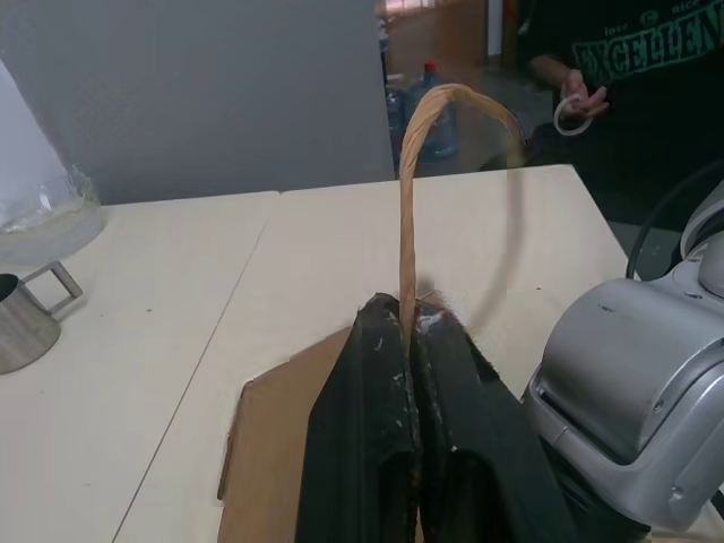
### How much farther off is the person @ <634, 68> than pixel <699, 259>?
28.4 in

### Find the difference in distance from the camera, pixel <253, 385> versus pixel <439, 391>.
11.5 in

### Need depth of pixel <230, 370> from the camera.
15.1 in

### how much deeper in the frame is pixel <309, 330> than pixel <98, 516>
4.1 in

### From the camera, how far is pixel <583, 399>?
6.0 in

